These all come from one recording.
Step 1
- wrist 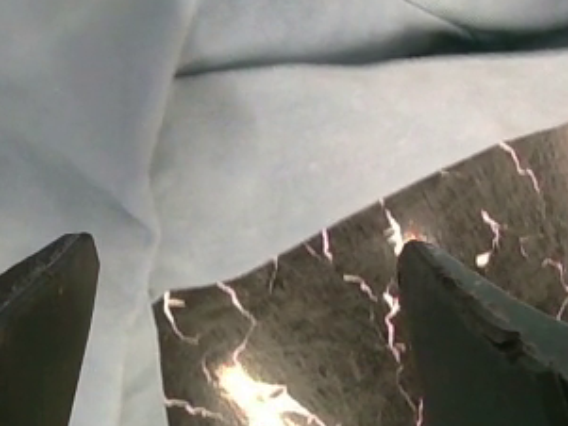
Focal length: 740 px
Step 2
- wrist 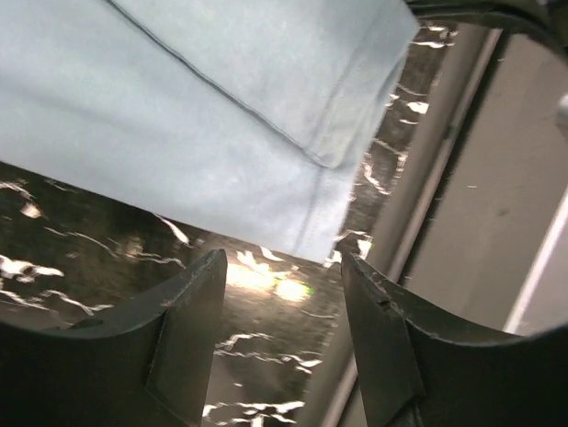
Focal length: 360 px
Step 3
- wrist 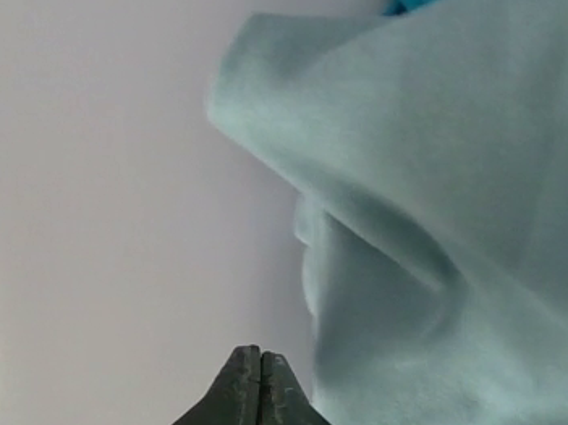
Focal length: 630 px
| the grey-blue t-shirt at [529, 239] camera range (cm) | 11.5 |
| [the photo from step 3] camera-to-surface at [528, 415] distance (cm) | 13.9 |
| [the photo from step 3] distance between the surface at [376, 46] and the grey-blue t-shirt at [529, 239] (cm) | 4.4 |
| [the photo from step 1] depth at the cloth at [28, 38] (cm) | 18.2 |
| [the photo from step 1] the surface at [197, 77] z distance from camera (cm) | 19.9 |
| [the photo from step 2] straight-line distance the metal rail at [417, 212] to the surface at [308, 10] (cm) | 15.3 |
